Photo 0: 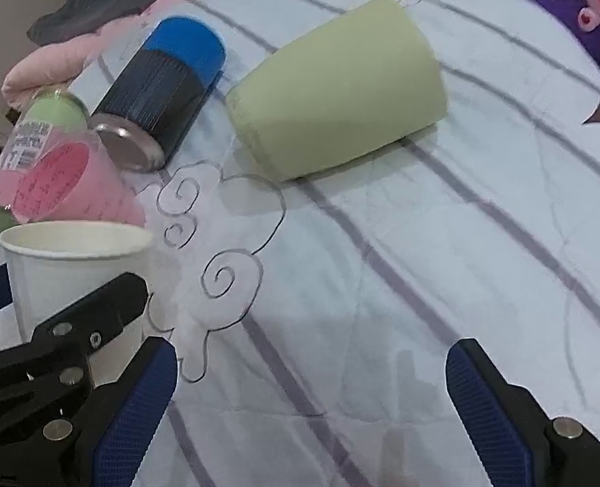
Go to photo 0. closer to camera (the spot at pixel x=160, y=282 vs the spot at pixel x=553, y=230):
the spot at pixel x=553, y=230
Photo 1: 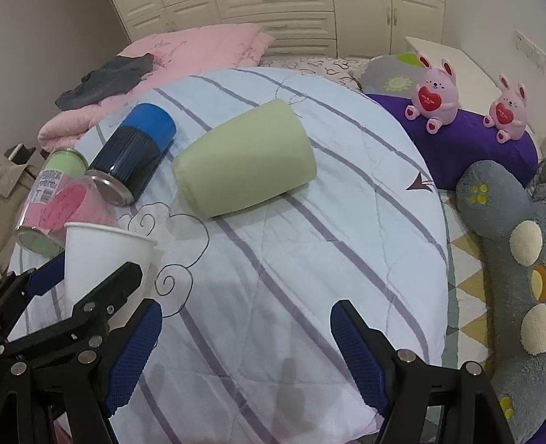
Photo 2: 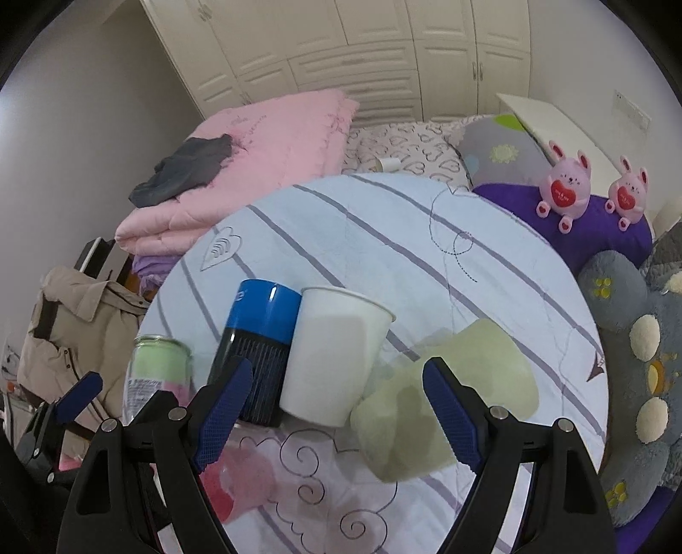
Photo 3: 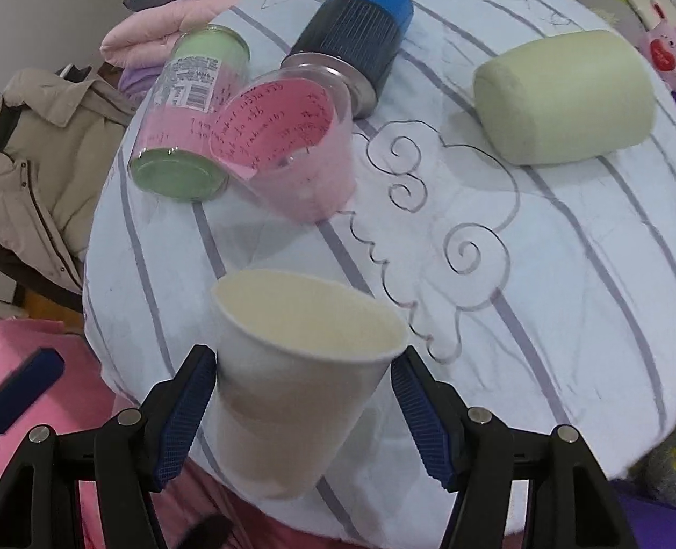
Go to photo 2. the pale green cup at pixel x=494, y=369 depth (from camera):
12 cm
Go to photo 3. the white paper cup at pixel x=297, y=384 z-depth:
9 cm
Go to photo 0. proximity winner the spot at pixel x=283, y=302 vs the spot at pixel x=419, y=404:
the spot at pixel x=419, y=404
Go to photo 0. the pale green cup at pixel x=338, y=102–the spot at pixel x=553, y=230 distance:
12 cm
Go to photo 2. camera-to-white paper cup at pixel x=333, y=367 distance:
16 cm
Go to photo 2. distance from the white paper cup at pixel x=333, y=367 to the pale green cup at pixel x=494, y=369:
10 cm
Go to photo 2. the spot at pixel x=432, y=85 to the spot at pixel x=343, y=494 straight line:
187 cm
